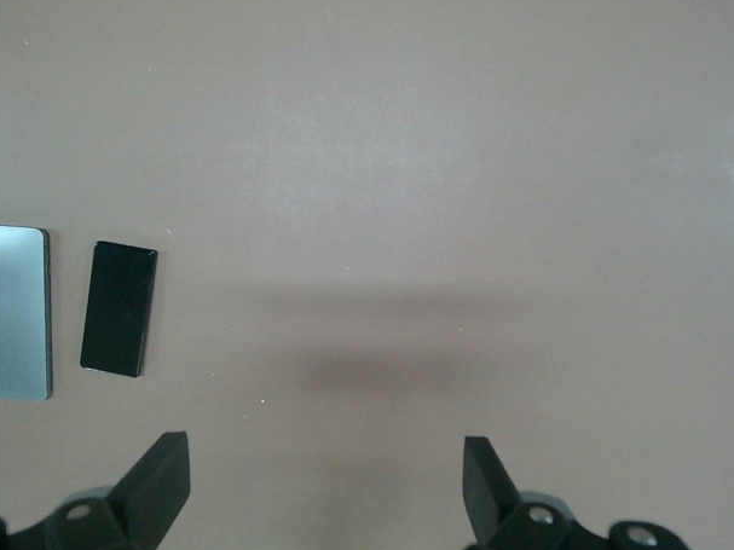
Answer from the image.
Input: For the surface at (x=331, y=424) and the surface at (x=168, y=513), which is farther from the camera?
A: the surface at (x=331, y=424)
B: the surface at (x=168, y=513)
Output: A
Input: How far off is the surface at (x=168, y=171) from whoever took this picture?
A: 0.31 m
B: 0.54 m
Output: B
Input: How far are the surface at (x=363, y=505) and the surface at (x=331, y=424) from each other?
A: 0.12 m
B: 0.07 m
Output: A
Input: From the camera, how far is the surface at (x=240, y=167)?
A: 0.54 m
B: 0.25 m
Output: A
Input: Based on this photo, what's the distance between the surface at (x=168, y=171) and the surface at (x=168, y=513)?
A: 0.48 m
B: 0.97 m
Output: A
